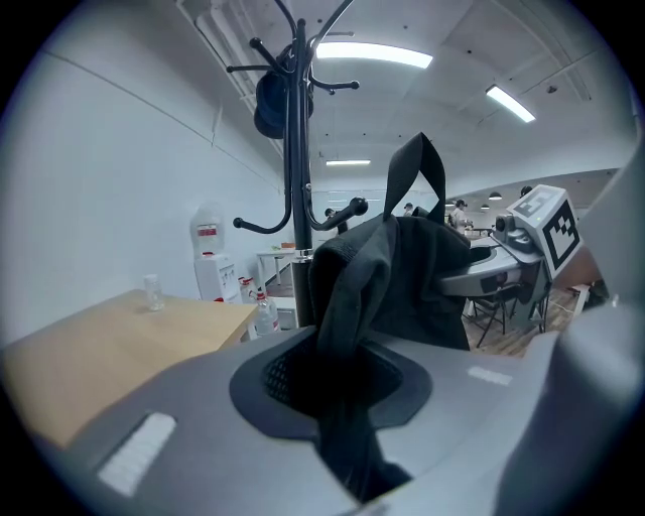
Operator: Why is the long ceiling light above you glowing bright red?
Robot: The ceiling light isn't red; it's glowing white.
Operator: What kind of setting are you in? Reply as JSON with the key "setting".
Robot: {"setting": "indoor room"}
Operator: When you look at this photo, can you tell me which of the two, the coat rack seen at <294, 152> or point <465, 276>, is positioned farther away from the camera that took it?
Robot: the coat rack seen at <294, 152>
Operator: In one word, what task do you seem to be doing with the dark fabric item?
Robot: Hanging
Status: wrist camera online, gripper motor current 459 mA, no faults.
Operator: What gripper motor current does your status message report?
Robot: The gripper motor current is reported as 459 mA.
